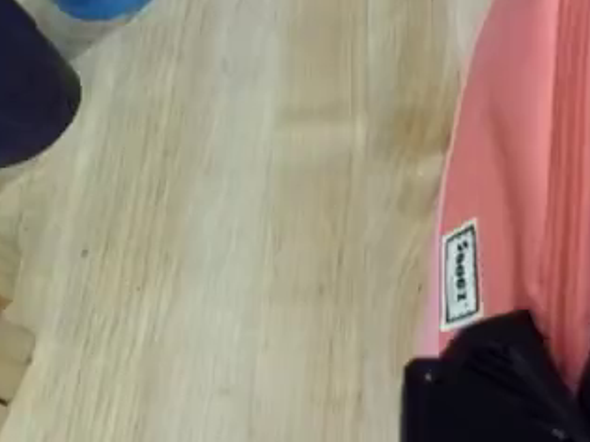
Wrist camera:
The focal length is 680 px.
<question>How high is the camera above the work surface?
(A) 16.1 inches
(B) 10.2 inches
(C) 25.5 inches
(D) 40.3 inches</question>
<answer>B</answer>
